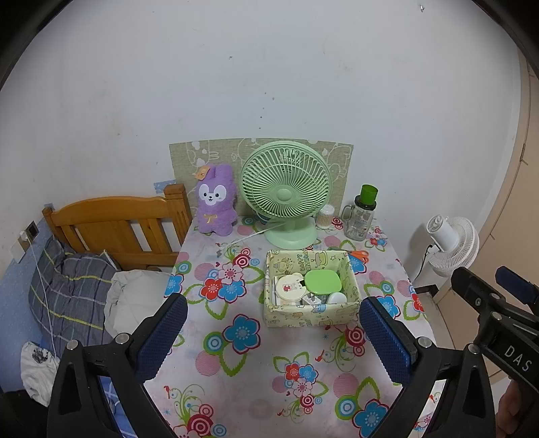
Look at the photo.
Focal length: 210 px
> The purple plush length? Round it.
21 cm
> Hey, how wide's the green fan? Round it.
21 cm
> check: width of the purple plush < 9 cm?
no
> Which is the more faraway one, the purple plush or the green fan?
the purple plush
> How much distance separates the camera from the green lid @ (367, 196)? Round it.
56 cm
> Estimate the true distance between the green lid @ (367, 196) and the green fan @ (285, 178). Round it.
29 cm
